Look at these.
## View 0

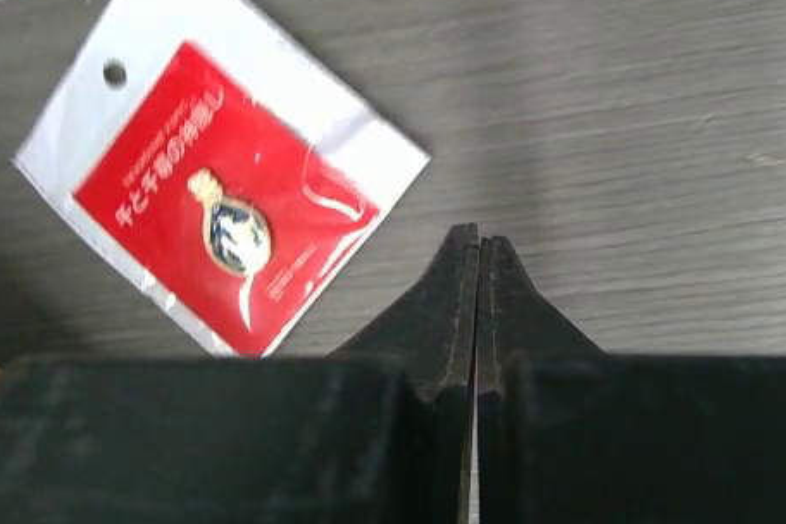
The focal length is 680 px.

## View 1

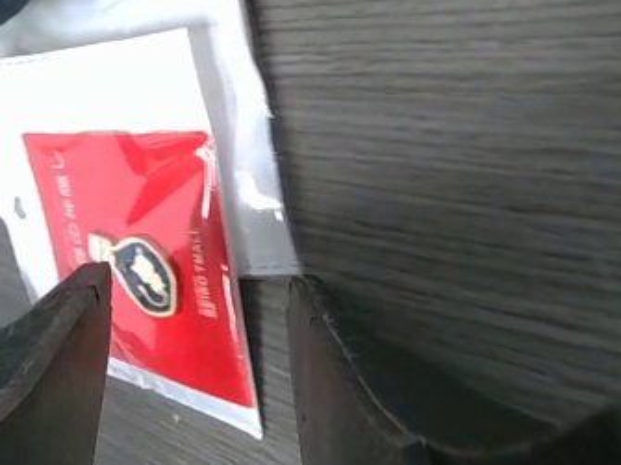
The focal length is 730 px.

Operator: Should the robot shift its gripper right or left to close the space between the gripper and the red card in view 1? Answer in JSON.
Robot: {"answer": "left"}
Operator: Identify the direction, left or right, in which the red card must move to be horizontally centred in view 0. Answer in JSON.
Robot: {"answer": "right"}
